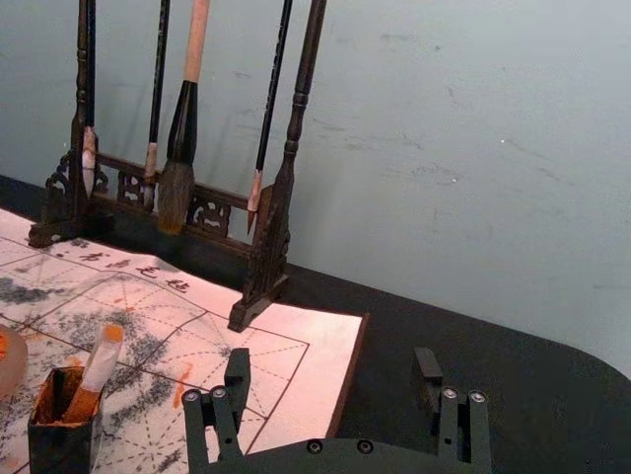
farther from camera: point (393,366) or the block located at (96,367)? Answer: Point (393,366).
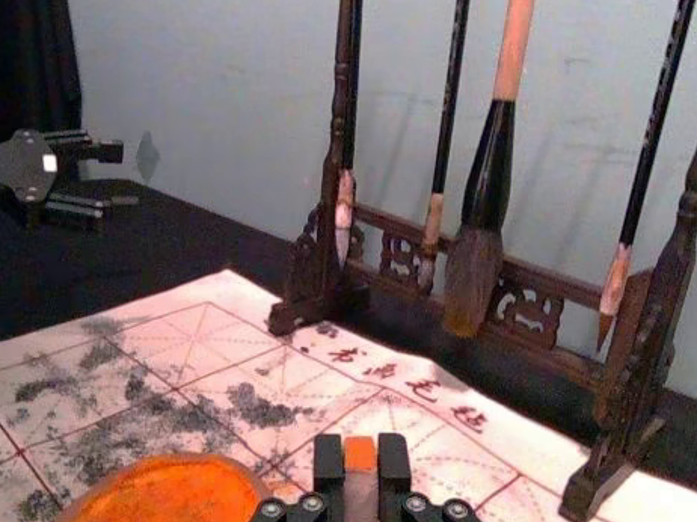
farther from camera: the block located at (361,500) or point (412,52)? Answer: Point (412,52).
